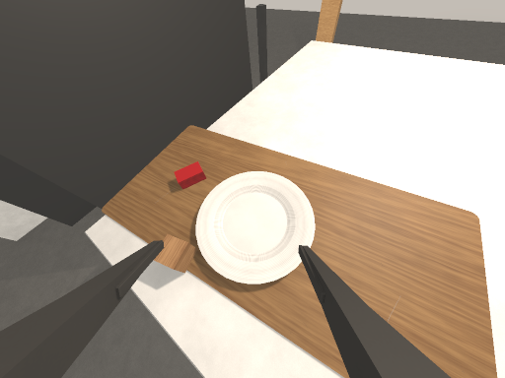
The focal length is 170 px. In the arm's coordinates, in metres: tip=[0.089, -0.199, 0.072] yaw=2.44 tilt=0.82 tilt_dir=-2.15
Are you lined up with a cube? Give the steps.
Cube: pixel (176, 254)
Going straight down, the gripper lands at: (252, 274)
Offset right in the image ≈ -0.092 m
Offset up in the image ≈ 0.018 m
Image right, in the arm's axes = (cos(yaw), sin(yaw)) = (cos(2.44), sin(2.44)) = (-0.764, 0.645)
Image up, in the arm's axes = (-sin(yaw), cos(yaw)) = (-0.645, -0.764)
Move = offset right · image right + offset up · image up = -0.092 · (-0.764, 0.645) + 0.018 · (-0.645, -0.764) = (0.059, -0.073) m
New position = tip + move = (0.089, -0.199) + (0.059, -0.073) = (0.148, -0.272) m
Length of the move = √(0.059² + (-0.073)²) = 0.094 m
Lined up (within 0.02 m)? 0.094 ≥ 0.02, so no
